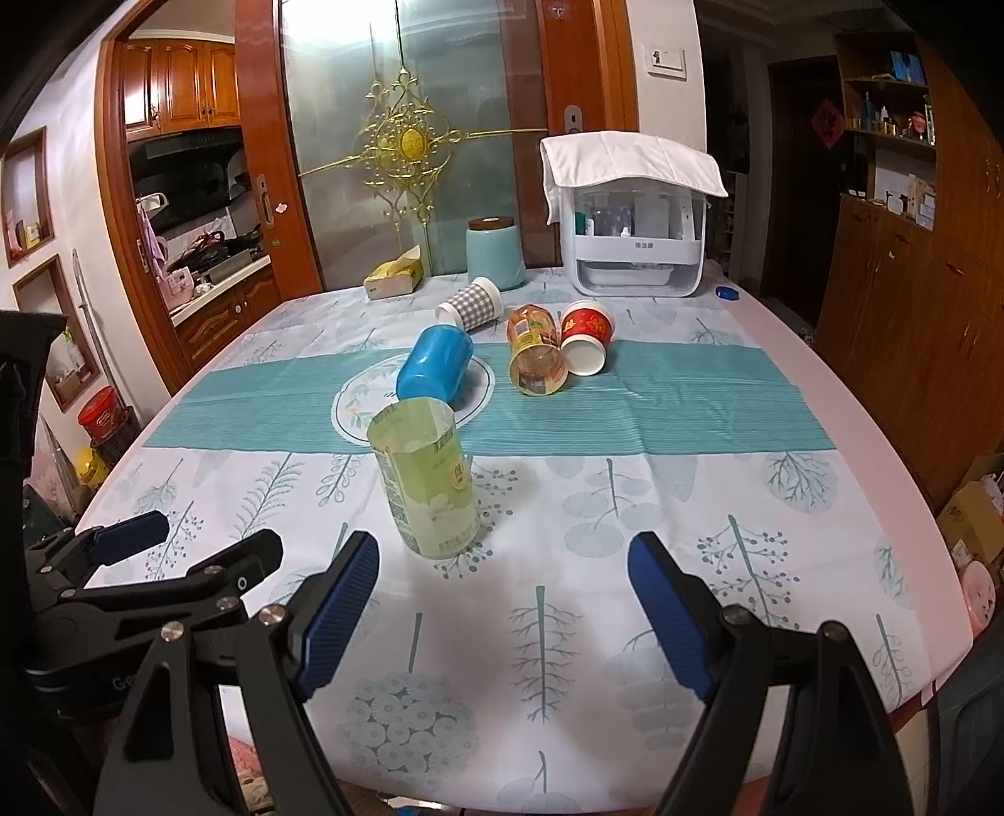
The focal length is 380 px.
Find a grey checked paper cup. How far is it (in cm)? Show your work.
Location: (471, 305)
Edges: (436, 318), (501, 294)
Span in pixels = √((501 − 436)² + (318 − 294)²) = 69 px
True span ≈ 10.3 cm
Distance = focal length × true span / span in pixels = 380 × 10.3 / 69 = 56.7 cm
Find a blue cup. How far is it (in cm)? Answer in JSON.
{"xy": [433, 368], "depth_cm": 39.1}
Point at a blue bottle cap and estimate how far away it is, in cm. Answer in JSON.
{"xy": [728, 293], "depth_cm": 63.6}
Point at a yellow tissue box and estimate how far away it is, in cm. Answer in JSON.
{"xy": [395, 276], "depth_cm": 71.8}
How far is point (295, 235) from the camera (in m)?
0.78
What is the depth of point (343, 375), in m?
0.50
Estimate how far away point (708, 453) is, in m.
0.33
